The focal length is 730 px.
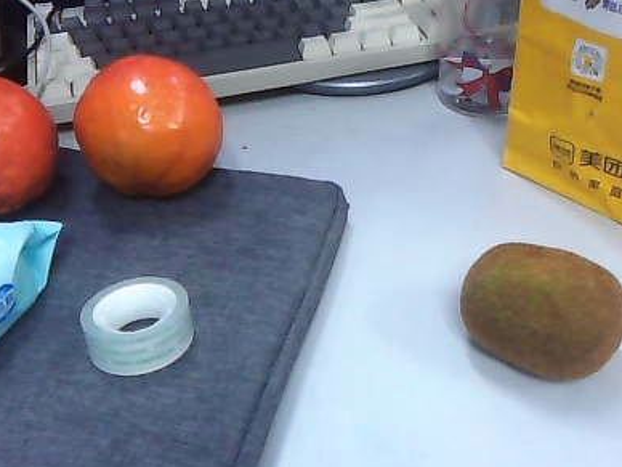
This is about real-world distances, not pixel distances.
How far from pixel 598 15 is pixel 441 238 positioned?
14.1 centimetres

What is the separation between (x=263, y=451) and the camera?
0.30 metres

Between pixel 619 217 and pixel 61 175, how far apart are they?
0.32 m

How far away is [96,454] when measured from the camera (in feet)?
0.93

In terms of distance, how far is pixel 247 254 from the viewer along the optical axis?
37.0 centimetres

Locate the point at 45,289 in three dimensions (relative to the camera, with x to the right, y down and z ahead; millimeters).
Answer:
(-129, 27, 358)

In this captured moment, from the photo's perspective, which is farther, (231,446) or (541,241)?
(541,241)

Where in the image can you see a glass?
(480, 37)

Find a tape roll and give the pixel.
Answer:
[137, 326]

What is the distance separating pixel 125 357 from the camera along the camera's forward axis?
31.0cm

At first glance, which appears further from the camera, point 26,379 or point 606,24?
point 606,24

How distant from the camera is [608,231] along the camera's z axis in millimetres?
407

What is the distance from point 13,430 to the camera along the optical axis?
0.29 m

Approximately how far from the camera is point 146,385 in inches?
12.14

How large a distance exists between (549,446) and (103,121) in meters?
0.26

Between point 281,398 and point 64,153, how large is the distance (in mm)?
224

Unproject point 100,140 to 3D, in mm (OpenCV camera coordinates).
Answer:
(-108, -48, 377)

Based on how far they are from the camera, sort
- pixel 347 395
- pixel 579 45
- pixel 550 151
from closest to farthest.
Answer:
pixel 347 395, pixel 579 45, pixel 550 151

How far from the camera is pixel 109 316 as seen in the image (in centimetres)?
32.9
